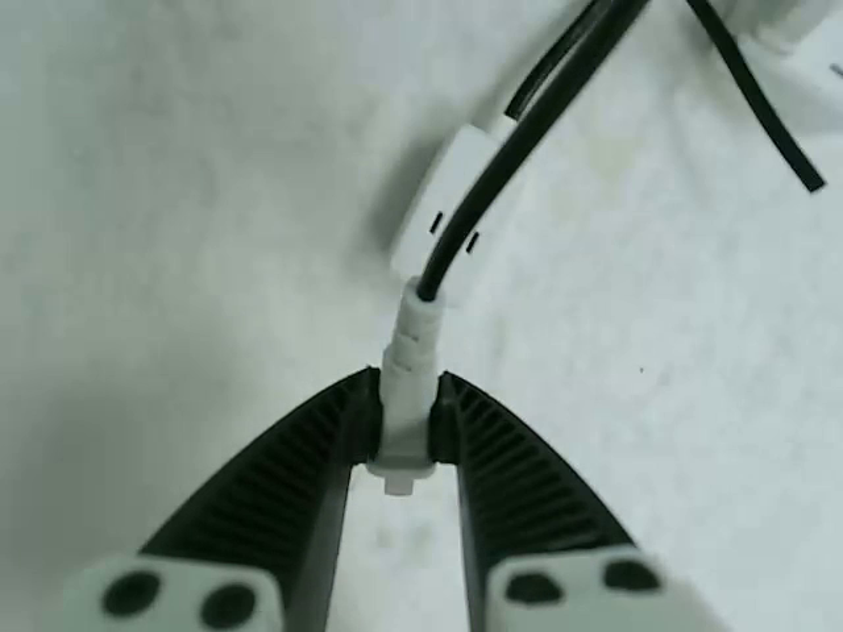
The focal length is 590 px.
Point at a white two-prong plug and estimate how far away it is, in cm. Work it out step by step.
Location: (402, 429)
Edge pixels: (380, 381), (437, 390)
Apparent size = √((437 - 380)² + (390 - 381)²) = 58 px
Physical size ≈ 1.2 cm
Depth = focal length · physical size / apparent size = 590 · 1.2 / 58 = 12.2 cm
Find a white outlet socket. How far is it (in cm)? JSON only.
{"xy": [440, 196], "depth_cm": 17.0}
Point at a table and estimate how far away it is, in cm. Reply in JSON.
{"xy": [158, 196], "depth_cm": 18.6}
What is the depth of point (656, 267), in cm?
19.6
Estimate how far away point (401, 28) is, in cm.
18.2
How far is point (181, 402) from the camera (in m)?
0.20
